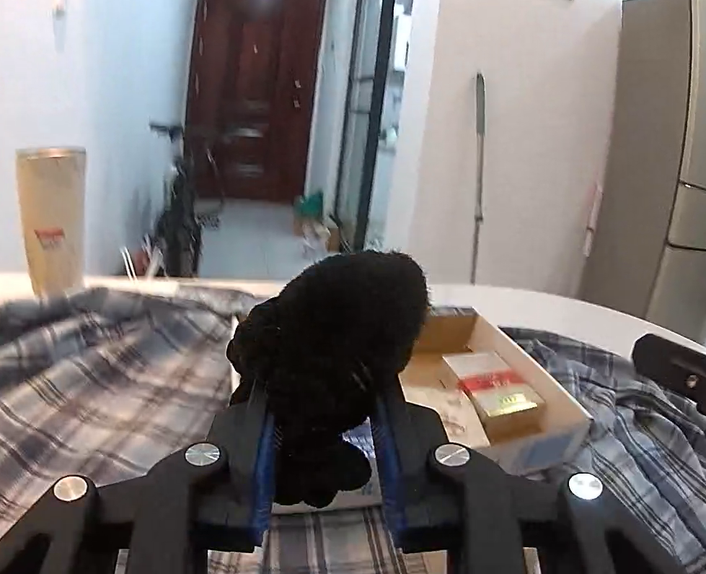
Operator: Is it more than 1.8 m from the camera to the surface at 395,48?
Robot: yes
Operator: From the surface at 311,44, how far is the surface at 665,310? Tell me briefly.
Robot: 3.62 m or so.
Operator: What's the 3D distance the surface at 296,328 to the surface at 478,402? Tell me briefly.
Robot: Close to 0.25 m.
